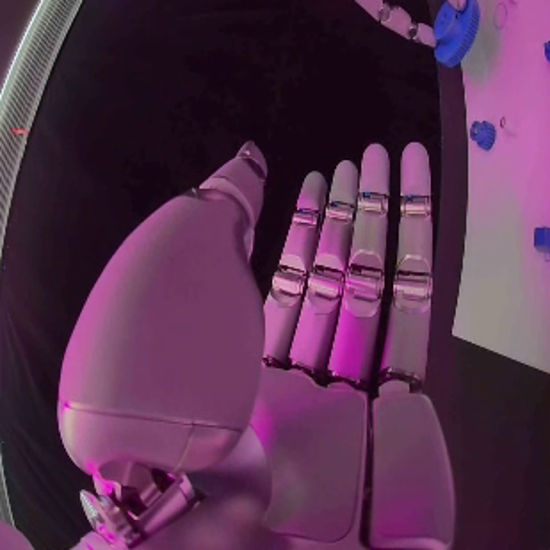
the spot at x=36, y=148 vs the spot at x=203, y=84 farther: the spot at x=36, y=148
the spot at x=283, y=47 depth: 59.0 cm
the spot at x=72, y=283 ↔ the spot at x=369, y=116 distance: 105.0 cm
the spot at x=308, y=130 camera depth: 58.8 cm
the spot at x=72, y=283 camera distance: 67.5 cm
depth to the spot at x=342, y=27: 56.7 cm
